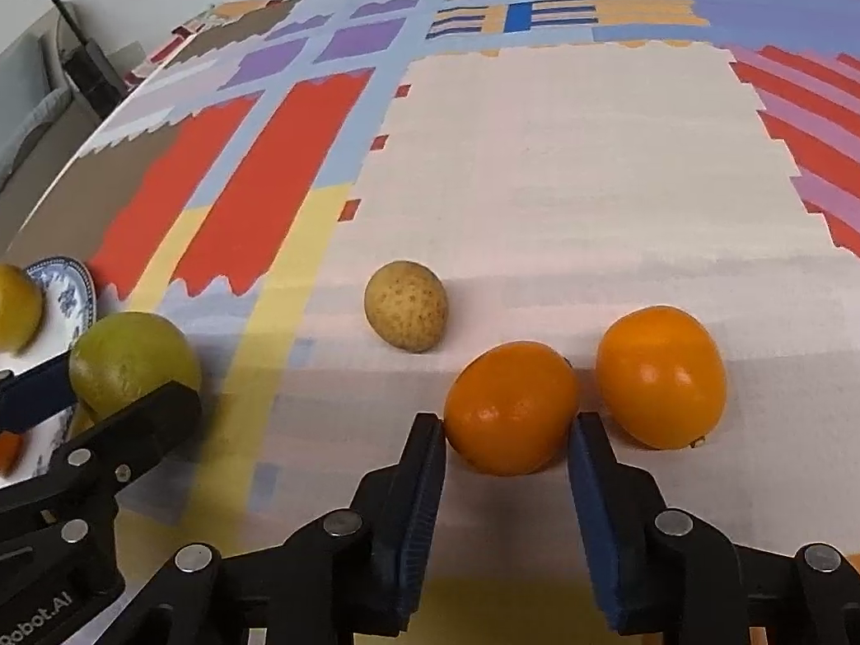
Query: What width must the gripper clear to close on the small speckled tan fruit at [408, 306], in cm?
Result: 2.6cm.
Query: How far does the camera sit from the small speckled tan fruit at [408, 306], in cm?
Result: 14.4cm.
